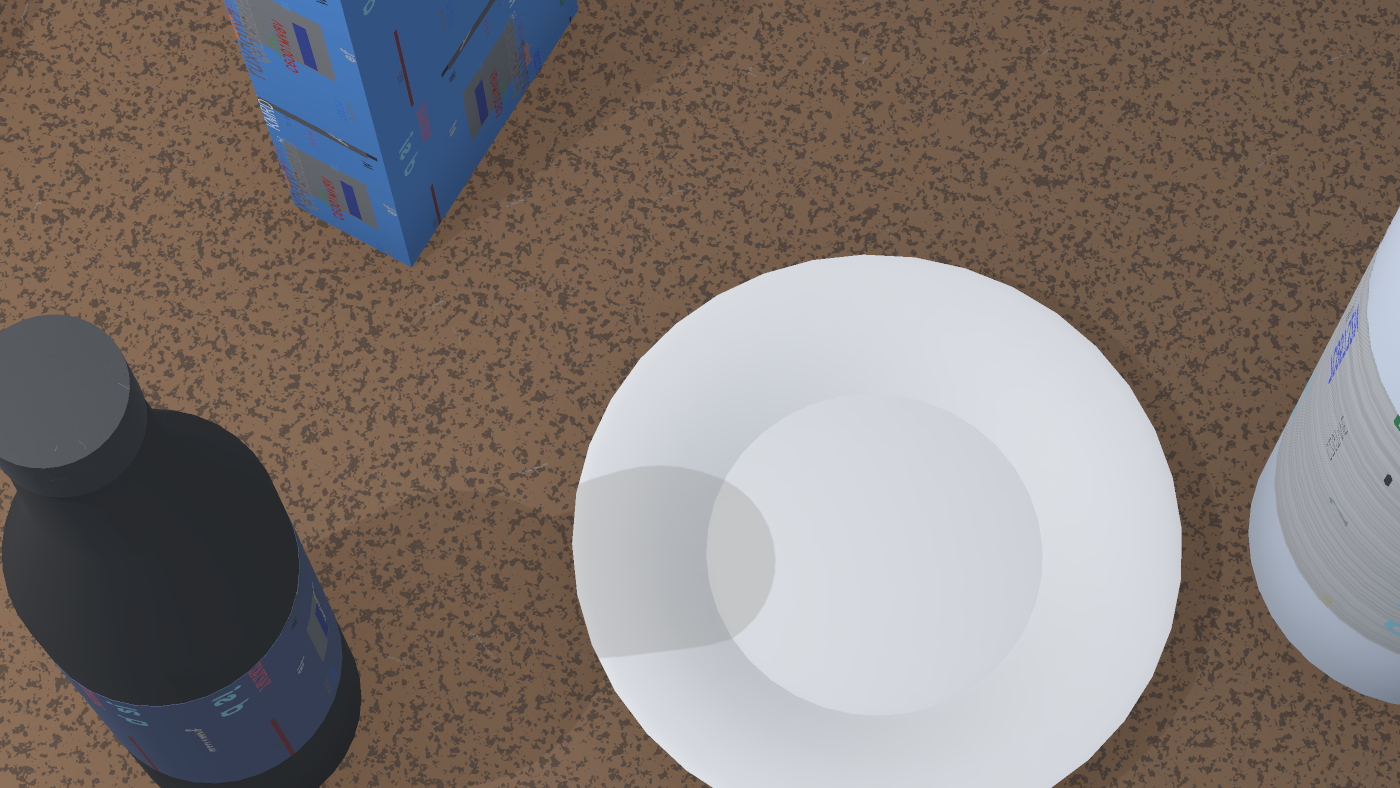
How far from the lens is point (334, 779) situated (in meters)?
0.754

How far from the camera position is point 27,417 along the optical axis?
542mm

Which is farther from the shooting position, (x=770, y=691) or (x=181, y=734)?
(x=770, y=691)

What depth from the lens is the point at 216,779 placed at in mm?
709

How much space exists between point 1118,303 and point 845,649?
0.122 m

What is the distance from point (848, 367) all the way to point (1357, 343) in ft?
0.581

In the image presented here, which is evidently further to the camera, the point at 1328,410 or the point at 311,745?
the point at 311,745

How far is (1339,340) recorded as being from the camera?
66.0 cm

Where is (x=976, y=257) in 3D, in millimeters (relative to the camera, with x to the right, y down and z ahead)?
(74, -37, 801)

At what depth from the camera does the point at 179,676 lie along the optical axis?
62.4 centimetres

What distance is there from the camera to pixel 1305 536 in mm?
712

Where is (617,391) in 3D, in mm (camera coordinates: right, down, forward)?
(-21, -1, 770)

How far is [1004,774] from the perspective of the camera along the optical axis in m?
0.736

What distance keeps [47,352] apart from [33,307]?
0.260 meters

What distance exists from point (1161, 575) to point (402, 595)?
194mm

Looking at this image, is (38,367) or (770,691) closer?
(38,367)

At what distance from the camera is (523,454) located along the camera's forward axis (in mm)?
783
